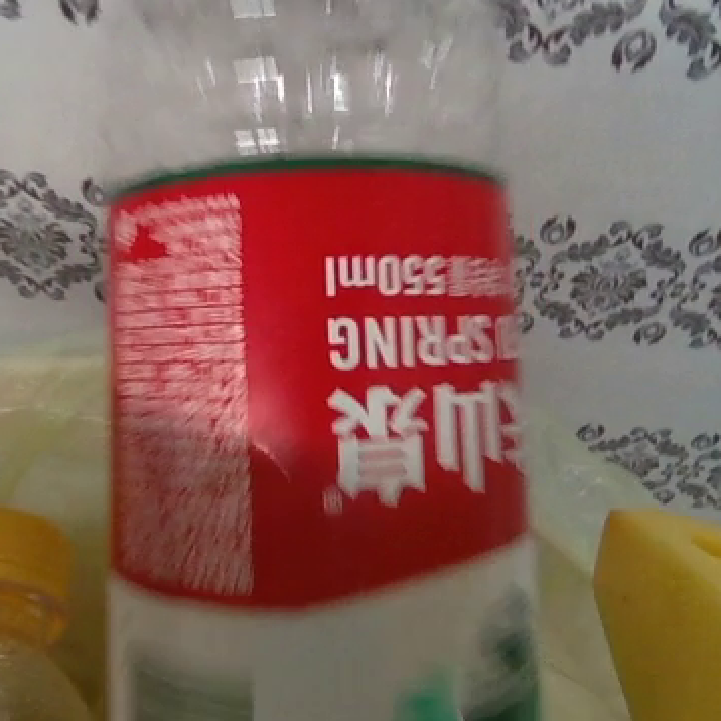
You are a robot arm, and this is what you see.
- Identify whether the orange-capped bottle near <13, 615> is left or right of the gripper in the image.
- Left
- What's the approach-axis offset to the orange-capped bottle near <13, 615> from the fingertips?
- About 3.6 centimeters
